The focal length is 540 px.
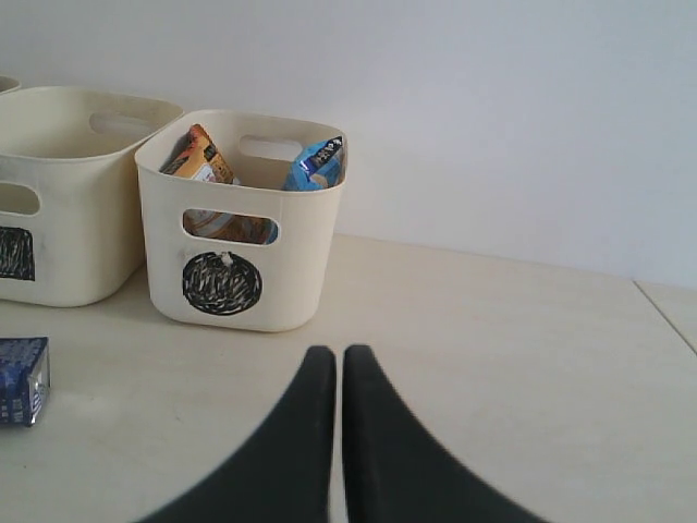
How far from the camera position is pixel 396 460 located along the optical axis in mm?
73

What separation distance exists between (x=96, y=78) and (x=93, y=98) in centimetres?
2.6

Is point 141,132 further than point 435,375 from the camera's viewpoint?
Yes

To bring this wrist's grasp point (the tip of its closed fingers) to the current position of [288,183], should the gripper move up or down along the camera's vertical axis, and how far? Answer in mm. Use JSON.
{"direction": "up", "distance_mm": 82}

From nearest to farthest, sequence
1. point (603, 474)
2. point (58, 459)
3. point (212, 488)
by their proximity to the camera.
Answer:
point (212, 488) → point (58, 459) → point (603, 474)

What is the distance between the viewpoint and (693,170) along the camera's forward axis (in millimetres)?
632

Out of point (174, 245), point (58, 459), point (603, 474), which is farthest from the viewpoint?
point (174, 245)

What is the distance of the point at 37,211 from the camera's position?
1.445ft

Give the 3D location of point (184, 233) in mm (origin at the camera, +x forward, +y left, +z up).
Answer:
(435, 131, 4)

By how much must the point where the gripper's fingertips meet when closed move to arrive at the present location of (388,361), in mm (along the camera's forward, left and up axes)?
(354, -38, -76)

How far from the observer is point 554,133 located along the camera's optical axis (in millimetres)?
627

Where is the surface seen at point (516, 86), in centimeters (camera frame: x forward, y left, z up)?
(60.7, -19.1, 17.1)

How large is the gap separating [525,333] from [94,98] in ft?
1.81

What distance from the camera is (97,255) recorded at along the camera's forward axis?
470mm

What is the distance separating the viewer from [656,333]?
579 mm

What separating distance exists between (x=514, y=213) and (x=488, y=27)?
0.22 meters

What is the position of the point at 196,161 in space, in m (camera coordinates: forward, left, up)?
(0.517, 0.144, 0.074)

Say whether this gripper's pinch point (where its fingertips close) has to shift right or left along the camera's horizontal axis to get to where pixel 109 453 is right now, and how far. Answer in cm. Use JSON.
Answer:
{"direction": "left", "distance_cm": 15.2}

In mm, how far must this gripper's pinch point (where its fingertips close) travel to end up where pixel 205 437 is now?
288

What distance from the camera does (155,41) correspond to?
2.028ft

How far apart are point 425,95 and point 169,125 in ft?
0.93

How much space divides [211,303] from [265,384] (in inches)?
3.48

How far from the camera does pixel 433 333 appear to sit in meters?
0.52

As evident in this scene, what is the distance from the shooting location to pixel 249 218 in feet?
1.63

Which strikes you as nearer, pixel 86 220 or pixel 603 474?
pixel 603 474

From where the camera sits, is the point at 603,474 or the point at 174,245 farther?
the point at 174,245

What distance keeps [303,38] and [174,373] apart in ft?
1.26
